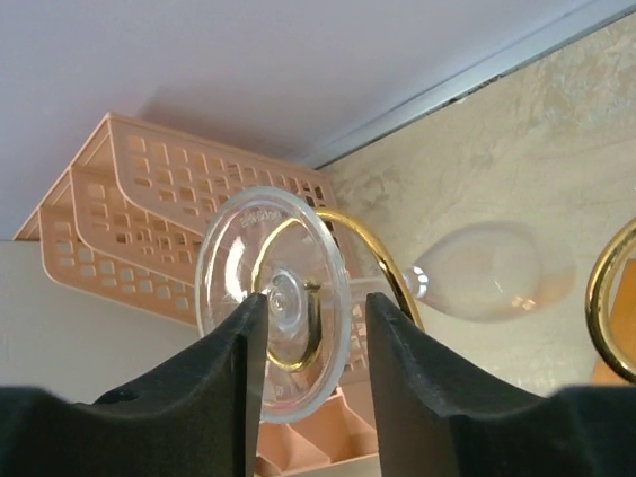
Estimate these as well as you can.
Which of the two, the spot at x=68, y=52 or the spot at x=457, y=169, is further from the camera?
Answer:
The spot at x=457, y=169.
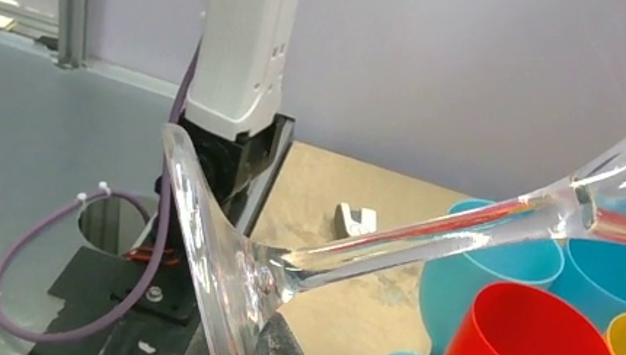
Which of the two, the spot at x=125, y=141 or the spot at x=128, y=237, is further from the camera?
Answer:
The spot at x=125, y=141.
